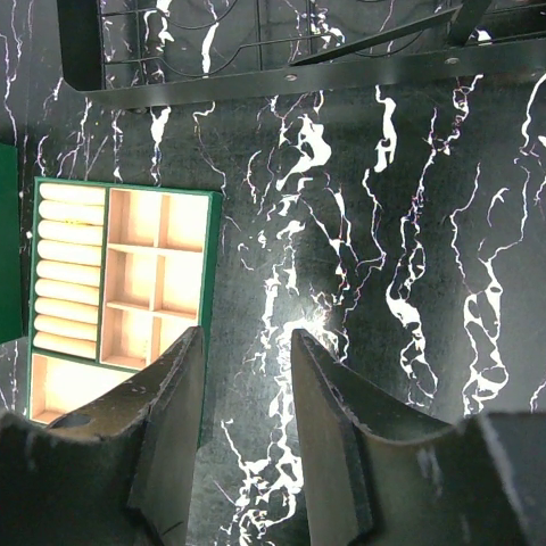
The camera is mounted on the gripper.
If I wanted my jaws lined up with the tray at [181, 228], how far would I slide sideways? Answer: left 53 mm
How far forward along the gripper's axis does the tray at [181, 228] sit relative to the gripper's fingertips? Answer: roughly 179 mm
